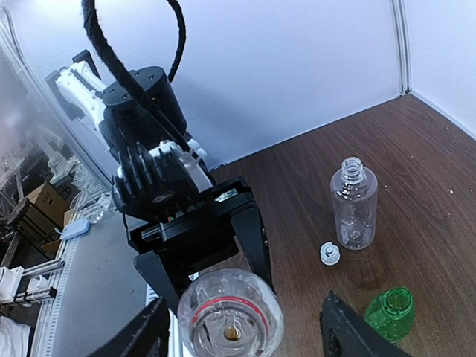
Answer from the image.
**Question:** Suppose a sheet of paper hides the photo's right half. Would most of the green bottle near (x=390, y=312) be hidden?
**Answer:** yes

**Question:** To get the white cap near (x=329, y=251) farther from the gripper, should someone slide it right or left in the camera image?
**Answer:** right

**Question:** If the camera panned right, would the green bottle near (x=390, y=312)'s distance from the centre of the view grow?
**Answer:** no

